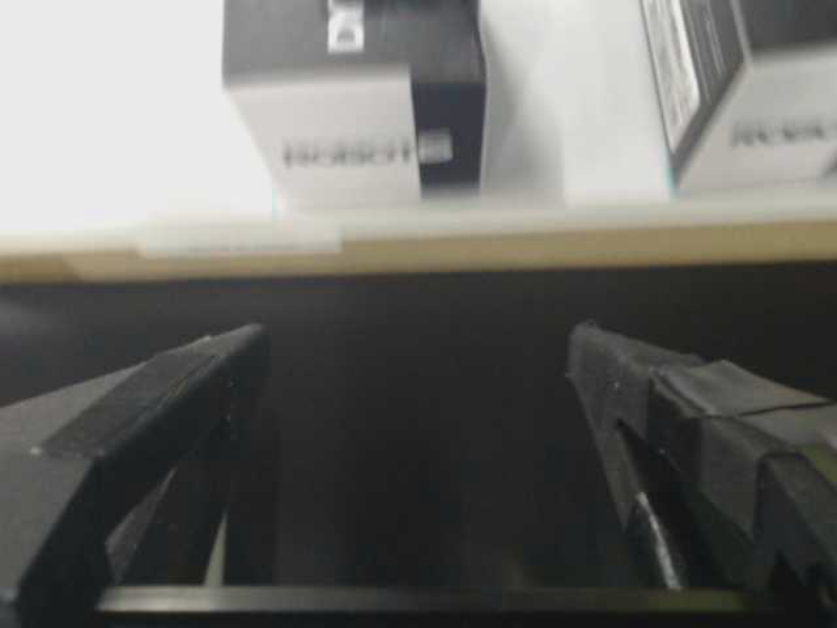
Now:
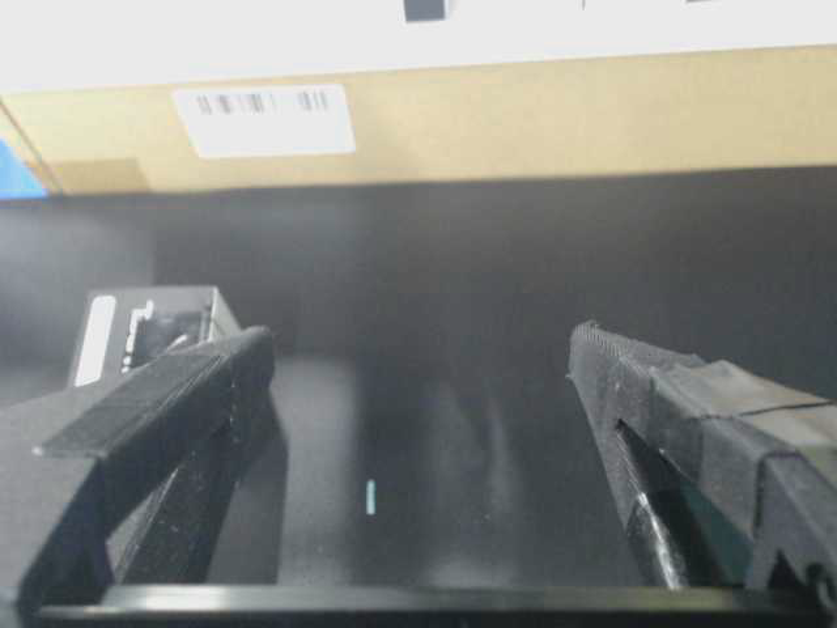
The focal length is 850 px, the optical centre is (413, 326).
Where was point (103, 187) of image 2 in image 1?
[26, 277]
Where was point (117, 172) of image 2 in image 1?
[40, 268]
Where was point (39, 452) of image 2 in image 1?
on the gripper
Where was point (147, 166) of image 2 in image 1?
[78, 264]
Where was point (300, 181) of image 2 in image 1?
[274, 270]
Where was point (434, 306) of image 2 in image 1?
[448, 449]
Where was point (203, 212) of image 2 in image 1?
[155, 310]
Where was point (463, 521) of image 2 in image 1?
out of view
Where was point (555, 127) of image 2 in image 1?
[603, 233]
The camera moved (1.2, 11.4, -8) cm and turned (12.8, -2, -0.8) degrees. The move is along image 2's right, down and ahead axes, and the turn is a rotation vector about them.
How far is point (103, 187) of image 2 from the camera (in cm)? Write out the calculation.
Same point in image 1: (26, 277)
Lens distortion: small
Corrected for the turn = (26, 277) rotated by (-12.8, 2, 0.8) degrees = (57, 462)
Parallax in y = 462 − 187 = 275 px
Pixels from centre = 462 − 326 = 136 px
Depth = (focal length × move down − pixels from centre × move ahead) ÷ parallax = (850 × 11.4 − 136 × (-8)) ÷ 275 = (9690 − (-1088)) ÷ 275 = 10778 ÷ 275 = 39.2 cm
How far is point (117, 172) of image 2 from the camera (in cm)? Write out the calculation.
Same point in image 1: (40, 268)
Lens distortion: small
Corrected for the turn = (40, 268) rotated by (-12.8, 2, 0.8) degrees = (71, 454)
Parallax in y = 454 − 172 = 282 px
Pixels from centre = 454 − 326 = 128 px
Depth = (focal length × move down − pixels from centre × move ahead) ÷ parallax = (850 × 11.4 − 128 × (-8)) ÷ 282 = (9690 − (-1024)) ÷ 282 = 10714 ÷ 282 = 38.0 cm
